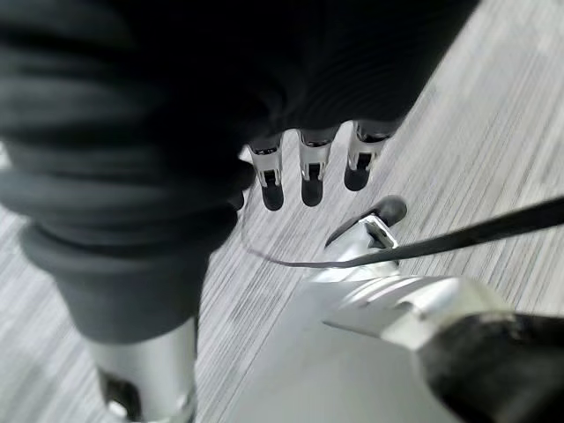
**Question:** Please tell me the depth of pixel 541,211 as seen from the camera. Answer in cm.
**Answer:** 9.7 centimetres

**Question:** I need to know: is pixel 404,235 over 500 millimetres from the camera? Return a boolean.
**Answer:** True

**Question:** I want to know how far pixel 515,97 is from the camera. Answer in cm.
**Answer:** 65.6 centimetres

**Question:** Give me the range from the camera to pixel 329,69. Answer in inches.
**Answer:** 2.9 inches

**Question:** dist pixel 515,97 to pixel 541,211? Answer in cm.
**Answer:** 80.0 centimetres

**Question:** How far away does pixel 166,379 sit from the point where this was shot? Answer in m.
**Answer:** 0.108 metres

